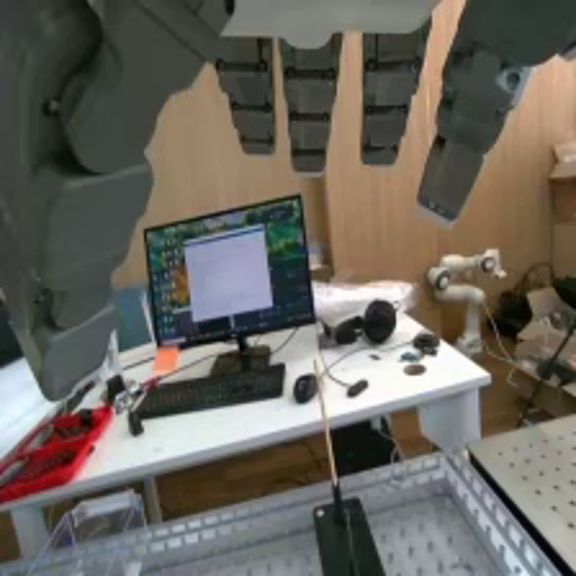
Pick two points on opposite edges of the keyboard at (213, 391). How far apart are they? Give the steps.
Physical size: about 41.0 cm
Edge pixels: (143, 403), (280, 381)
Apparent size = sqrt((280 - 143)^2 + (403 - 381)^2) = 139 px
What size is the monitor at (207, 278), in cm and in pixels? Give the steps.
Physical size: about 51.7 cm
Edge pixels: (151, 285), (307, 266)
Apparent size = sqrt((307 - 151)^2 + (285 - 266)^2) = 157 px
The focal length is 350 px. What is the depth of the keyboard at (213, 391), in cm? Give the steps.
Distance from the camera = focal length * physical size / apparent size = 350 * 41.0 / 139 = 103.2 cm
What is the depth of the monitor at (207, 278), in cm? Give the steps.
Distance from the camera = focal length * physical size / apparent size = 350 * 51.7 / 157 = 115.3 cm
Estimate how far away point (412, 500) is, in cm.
48.1
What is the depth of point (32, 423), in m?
1.104
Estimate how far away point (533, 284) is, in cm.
294.5
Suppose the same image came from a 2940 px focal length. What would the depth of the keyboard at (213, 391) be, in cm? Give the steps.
Distance from the camera = focal length * physical size / apparent size = 2940 * 41.0 / 139 = 867.2 cm
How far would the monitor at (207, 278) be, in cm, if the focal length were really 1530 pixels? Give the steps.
Distance from the camera = focal length * physical size / apparent size = 1530 * 51.7 / 157 = 503.8 cm
